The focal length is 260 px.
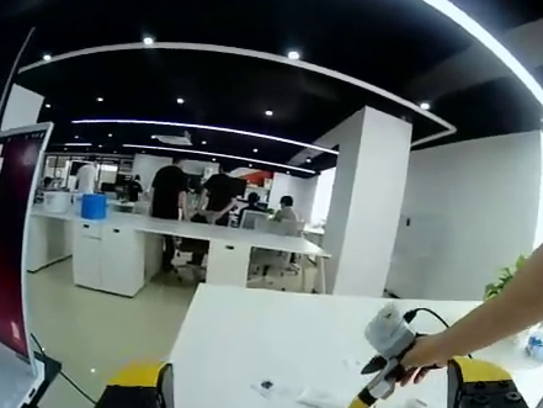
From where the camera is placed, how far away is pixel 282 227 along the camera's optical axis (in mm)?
3655

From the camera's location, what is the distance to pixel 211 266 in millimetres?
2343

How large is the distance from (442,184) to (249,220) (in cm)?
278.9

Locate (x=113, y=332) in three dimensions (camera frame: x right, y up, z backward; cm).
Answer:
(-128.5, -91.9, -159.0)

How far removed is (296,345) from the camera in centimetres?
64.5

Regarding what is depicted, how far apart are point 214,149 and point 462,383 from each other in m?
5.92

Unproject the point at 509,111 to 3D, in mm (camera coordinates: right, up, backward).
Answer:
(2489, 1180, -1820)

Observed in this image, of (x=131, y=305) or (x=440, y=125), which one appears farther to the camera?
(x=440, y=125)

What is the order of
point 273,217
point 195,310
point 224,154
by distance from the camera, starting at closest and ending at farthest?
point 195,310 → point 273,217 → point 224,154

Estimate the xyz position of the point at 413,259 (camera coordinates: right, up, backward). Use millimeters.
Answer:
(2017, -750, -3263)

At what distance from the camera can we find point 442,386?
0.43m

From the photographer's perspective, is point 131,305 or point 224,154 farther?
point 224,154

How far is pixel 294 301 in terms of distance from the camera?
101.7cm

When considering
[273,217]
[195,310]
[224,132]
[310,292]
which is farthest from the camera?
[224,132]

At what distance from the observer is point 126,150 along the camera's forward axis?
542.5 cm

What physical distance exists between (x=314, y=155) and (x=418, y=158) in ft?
7.07

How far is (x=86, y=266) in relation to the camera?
2179 mm

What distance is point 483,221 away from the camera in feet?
7.25

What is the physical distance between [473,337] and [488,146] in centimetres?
319.9

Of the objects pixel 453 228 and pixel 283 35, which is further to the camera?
pixel 453 228

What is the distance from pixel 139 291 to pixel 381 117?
133.77 inches

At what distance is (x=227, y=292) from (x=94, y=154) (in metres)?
6.23

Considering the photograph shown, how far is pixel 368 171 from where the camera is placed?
2814 mm
